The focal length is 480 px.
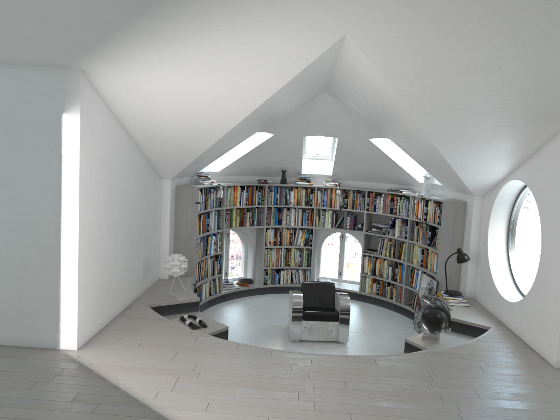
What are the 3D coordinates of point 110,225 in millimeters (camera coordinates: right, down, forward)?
(-1823, 319, 5221)

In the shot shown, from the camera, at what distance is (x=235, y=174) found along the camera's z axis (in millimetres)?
8714

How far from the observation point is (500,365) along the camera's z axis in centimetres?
472

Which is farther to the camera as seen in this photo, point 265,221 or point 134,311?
point 265,221

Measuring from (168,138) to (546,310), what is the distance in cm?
449

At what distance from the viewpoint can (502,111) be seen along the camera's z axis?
4.57 meters

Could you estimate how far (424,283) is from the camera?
7.58 m

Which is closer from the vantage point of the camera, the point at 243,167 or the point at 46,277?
the point at 46,277

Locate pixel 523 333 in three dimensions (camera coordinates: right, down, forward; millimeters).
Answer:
(2725, 1546, 5435)

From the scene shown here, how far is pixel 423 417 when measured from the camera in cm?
370

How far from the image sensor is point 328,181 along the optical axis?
8.98 m

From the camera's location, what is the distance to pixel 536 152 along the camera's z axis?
5.35 meters

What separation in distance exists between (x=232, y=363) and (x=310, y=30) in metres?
2.98

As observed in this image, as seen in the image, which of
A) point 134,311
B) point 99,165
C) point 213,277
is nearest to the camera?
point 99,165

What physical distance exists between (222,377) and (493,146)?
3689mm

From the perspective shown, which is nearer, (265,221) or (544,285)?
(544,285)

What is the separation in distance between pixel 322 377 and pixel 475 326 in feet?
8.46

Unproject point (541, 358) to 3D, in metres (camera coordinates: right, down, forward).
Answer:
(2.66, 1.66, 4.94)

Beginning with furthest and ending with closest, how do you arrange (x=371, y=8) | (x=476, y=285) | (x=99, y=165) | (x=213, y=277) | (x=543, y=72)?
(x=213, y=277) → (x=476, y=285) → (x=99, y=165) → (x=543, y=72) → (x=371, y=8)

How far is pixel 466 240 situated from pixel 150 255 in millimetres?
4522

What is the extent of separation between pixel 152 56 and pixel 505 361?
4.41 metres

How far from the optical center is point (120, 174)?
5.40 m

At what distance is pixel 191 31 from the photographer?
12.2 feet
